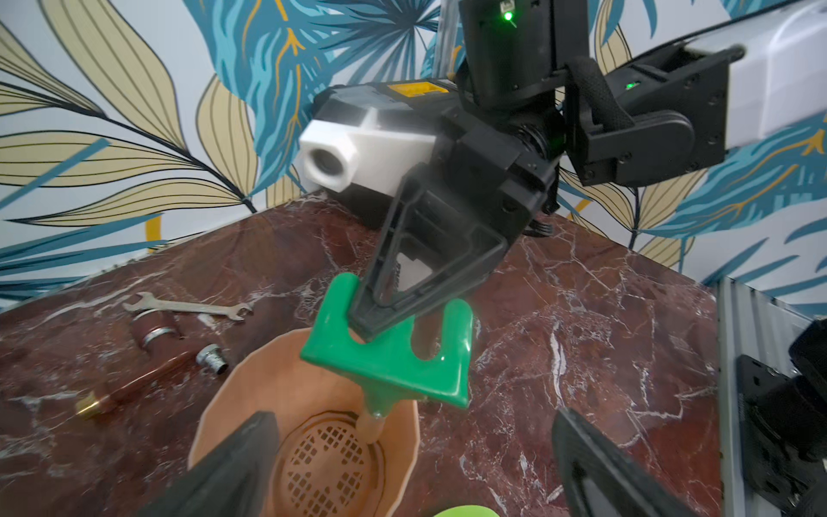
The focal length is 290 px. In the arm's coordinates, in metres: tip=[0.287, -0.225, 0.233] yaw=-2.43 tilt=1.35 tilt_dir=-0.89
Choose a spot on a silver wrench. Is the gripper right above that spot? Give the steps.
Silver wrench: pixel (182, 307)
Where the gripper would land: below the picture
Gap right in the picture ≈ -0.265 m
Gap up in the picture ≈ 0.204 m
Picture right, in the arm's axes = (cos(yaw), sin(yaw)) = (cos(-2.43), sin(-2.43)) = (-0.757, -0.653)
Picture up, in the arm's axes = (-sin(yaw), cos(yaw)) = (0.653, -0.757)
Move = gap right × picture right + gap up × picture up = -0.265 × (-0.757, -0.653) + 0.204 × (0.653, -0.757) = (0.334, 0.019) m
New position = tip + move = (0.287, -0.225) + (0.334, 0.019) = (0.621, -0.206) m
Length of the move = √(0.334² + 0.019²) = 0.335 m
Lined up (within 0.02 m)? 0.335 ≥ 0.02, so no
